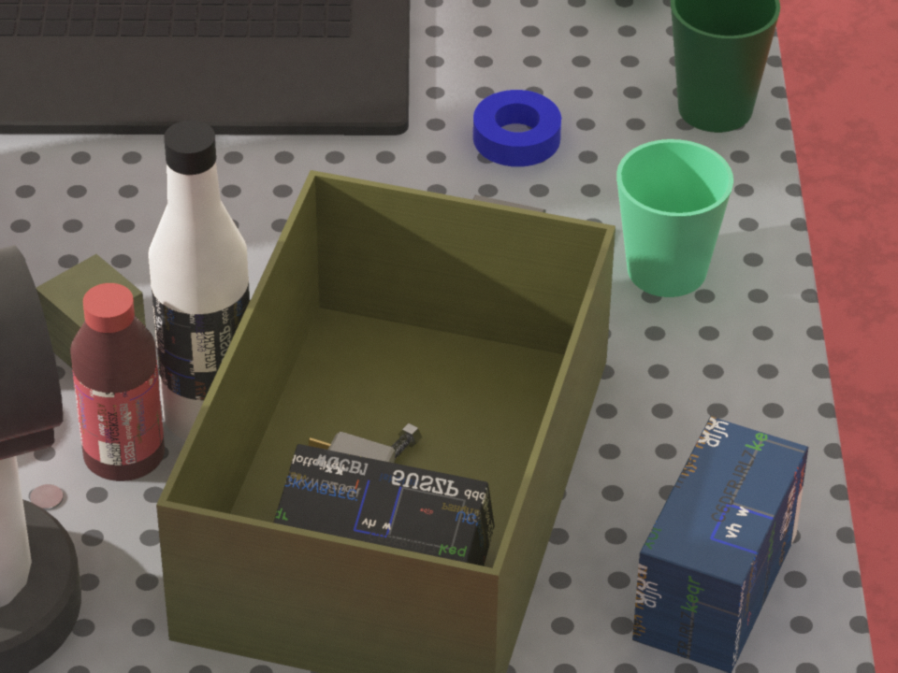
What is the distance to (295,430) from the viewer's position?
180.7 centimetres

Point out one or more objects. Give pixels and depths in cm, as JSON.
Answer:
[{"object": "coin", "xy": [47, 496], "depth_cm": 176.6}, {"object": "bottle", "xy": [117, 387], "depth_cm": 172.0}]

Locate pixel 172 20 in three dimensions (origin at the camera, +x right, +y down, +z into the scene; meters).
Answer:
(-0.205, -0.234, 2.094)

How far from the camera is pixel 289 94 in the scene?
2033 mm

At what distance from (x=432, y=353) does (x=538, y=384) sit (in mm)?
74

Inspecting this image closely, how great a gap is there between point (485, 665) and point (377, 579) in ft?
0.28

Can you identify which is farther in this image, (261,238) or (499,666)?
(261,238)

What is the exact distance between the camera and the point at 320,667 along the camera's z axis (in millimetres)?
1666

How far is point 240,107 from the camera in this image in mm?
2022

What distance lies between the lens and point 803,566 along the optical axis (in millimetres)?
1732

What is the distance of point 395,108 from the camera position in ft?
6.64

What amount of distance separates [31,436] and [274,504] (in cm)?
24.4

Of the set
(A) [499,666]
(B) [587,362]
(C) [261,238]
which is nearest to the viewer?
(A) [499,666]

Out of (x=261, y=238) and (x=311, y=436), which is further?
(x=261, y=238)

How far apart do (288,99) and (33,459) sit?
37.4 centimetres

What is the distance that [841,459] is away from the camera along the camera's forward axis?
5.900 feet

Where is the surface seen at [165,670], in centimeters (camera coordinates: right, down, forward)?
(-16.8, 19.7, 167.0)

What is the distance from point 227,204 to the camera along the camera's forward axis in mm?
1966
